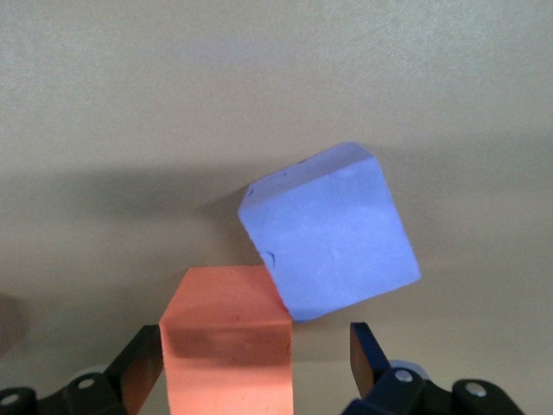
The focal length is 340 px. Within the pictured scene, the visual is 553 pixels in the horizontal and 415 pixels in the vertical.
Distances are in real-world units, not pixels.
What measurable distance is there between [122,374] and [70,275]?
0.402 ft

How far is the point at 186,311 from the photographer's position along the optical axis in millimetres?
158

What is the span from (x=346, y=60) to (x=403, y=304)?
149 millimetres

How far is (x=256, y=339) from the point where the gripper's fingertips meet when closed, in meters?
0.01

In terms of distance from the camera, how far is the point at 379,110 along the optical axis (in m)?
0.18

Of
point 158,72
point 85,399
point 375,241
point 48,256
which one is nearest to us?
point 85,399

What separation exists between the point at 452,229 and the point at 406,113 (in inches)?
2.92

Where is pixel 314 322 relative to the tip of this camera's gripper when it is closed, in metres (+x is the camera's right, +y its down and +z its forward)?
(0.034, 0.014, 0.052)

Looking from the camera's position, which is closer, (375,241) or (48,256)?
(375,241)

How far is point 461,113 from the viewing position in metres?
0.18

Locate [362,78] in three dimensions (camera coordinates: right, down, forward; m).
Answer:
(0.044, -0.068, 0.174)

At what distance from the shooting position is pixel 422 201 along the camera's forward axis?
0.630ft

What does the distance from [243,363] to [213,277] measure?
55 mm

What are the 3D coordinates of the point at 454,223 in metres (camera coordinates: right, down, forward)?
(0.103, 0.009, 0.196)

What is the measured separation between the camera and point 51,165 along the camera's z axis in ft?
0.62

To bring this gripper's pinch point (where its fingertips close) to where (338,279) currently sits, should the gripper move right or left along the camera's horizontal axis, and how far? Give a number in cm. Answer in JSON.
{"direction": "right", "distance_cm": 3.6}

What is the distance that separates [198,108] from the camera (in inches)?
7.04

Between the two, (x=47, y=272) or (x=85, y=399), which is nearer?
(x=85, y=399)

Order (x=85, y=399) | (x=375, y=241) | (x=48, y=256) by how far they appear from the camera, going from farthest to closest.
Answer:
1. (x=48, y=256)
2. (x=375, y=241)
3. (x=85, y=399)

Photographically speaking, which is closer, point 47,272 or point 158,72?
point 158,72

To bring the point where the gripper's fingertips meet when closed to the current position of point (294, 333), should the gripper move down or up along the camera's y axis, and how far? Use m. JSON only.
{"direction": "down", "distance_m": 0.021}

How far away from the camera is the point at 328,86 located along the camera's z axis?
175 mm

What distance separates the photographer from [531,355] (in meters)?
0.22

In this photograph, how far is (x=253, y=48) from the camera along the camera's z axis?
0.17 m

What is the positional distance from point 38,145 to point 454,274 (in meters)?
0.26

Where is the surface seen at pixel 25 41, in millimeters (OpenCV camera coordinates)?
(-130, -86, 170)

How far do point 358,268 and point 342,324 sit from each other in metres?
0.09
